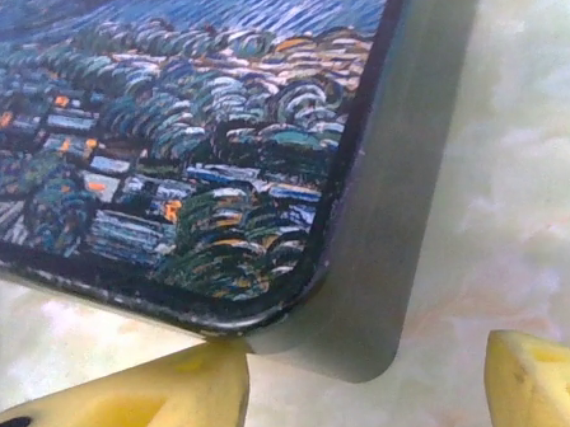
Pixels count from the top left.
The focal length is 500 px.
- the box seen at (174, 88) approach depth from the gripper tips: 23 millimeters.
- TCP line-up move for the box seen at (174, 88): 37 millimeters left, 46 millimeters up.
